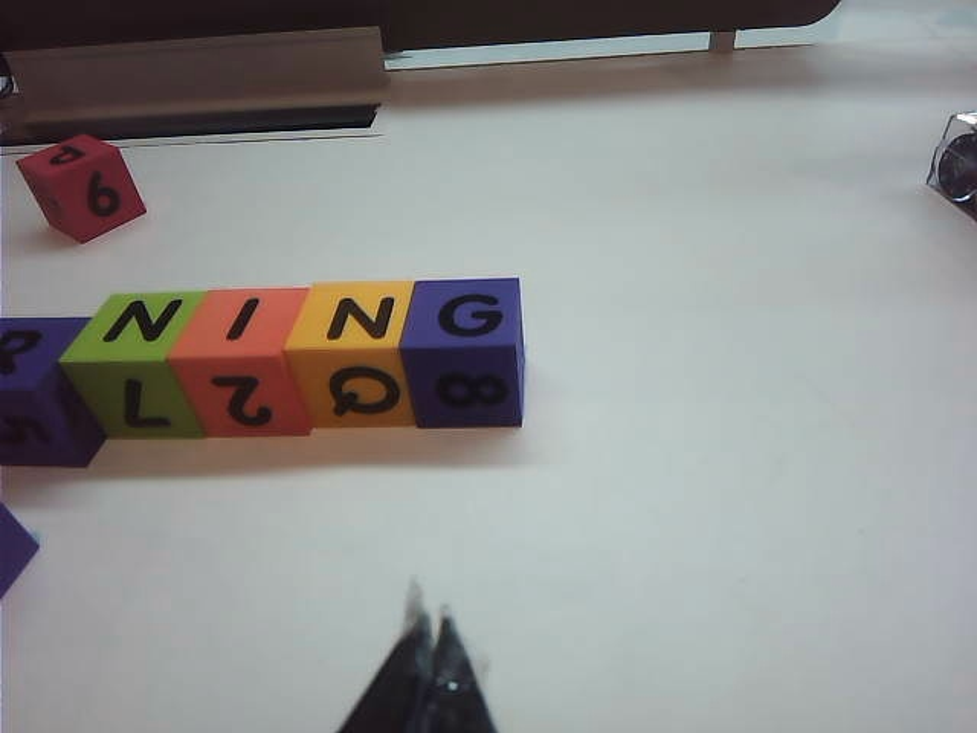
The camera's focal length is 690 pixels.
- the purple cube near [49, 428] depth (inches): 12.7
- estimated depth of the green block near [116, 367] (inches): 12.4
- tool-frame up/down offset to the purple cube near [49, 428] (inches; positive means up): -4.4
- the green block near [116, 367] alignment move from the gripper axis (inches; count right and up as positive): -6.6, -3.3
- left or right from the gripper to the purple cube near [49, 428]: left
